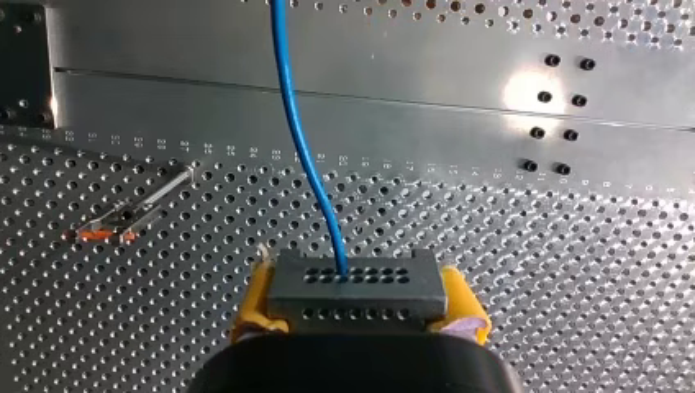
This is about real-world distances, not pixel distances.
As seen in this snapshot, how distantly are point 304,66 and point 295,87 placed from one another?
1.9cm

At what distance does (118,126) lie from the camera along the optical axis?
42.9cm

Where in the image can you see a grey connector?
(353, 285)

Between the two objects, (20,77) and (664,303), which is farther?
(664,303)

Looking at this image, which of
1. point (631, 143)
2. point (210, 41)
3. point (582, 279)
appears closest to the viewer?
point (210, 41)

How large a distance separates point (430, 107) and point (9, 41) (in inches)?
13.88

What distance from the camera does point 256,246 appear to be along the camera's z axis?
46.5 centimetres

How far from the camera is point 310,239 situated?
463 millimetres

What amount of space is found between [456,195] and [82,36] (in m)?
0.34

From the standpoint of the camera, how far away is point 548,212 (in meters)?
0.46

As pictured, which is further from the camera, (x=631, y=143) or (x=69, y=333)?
(x=69, y=333)

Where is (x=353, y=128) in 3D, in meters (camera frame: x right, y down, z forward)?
(0.003, -0.072, 0.432)

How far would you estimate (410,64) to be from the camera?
1.363 ft

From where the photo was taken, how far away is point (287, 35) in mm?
407

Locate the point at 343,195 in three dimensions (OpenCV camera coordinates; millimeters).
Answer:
(-6, -13, 450)

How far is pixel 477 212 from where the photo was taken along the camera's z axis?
1.501 ft

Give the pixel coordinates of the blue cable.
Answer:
(297, 140)

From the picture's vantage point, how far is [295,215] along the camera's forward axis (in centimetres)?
45.5

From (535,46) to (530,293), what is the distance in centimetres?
23.0
